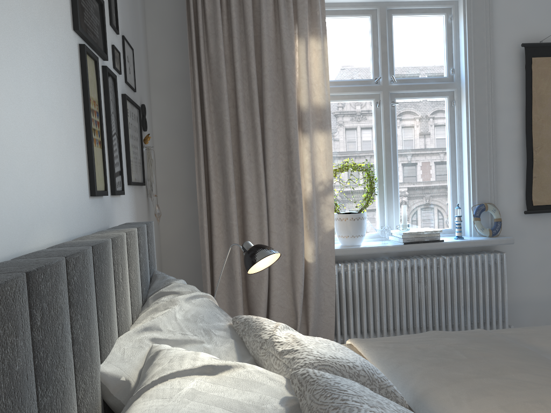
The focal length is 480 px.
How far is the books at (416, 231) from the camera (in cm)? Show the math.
Edge pixels: (391, 232), (441, 229)
Actual size ≈ 33.2 cm
Size in the image = √((441 - 391)² + (232 - 229)²) = 50 px
Distance = focal length × actual size / size in the image = 480 × 33.2 / 50 = 318.7 cm
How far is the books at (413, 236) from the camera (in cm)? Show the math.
Edge pixels: (391, 236), (440, 235)
Actual size ≈ 31.8 cm
Size in the image = √((440 - 391)² + (236 - 235)²) = 49 px
Distance = focal length × actual size / size in the image = 480 × 31.8 / 49 = 311.5 cm
